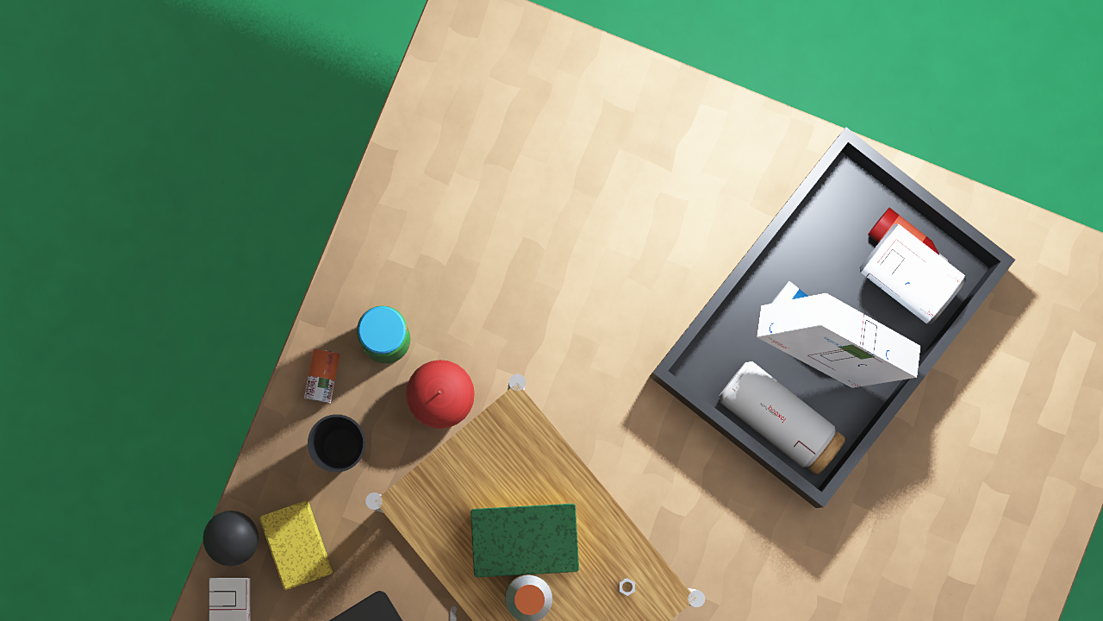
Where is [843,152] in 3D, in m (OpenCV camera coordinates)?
(0.361, -0.196, 3.296)

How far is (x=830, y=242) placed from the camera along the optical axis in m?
3.290

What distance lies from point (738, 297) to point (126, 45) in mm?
1325

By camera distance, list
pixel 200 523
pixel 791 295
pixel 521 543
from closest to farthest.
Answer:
pixel 521 543 → pixel 791 295 → pixel 200 523

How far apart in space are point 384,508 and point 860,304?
77.7 centimetres

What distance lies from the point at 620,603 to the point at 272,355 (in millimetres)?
1464

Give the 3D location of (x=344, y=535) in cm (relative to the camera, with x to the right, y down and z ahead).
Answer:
(-25.2, 27.3, 324.6)

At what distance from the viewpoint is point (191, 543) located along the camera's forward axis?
4.107 meters

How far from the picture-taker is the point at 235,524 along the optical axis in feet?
10.439

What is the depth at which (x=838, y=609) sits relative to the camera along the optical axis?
325.4 centimetres

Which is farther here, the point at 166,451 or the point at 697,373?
the point at 166,451

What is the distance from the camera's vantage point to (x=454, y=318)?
3.272 metres

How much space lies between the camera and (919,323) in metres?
3.284

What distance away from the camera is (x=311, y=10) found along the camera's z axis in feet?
13.728

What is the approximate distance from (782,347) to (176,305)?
52.04 inches

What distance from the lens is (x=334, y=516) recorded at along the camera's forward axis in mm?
3247

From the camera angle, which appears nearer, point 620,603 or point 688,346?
point 620,603
